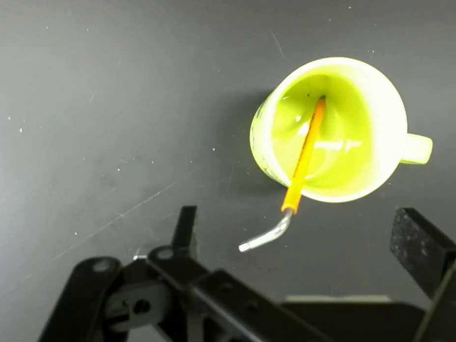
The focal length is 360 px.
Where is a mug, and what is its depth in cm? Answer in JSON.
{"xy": [364, 145], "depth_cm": 25.0}
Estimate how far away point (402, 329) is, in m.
0.09
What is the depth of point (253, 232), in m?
0.32
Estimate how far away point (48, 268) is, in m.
0.31
